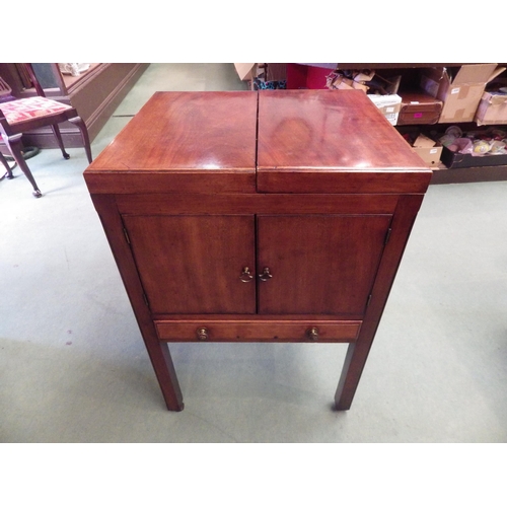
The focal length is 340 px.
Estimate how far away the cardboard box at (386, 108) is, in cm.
191.1
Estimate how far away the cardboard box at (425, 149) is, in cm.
227.5
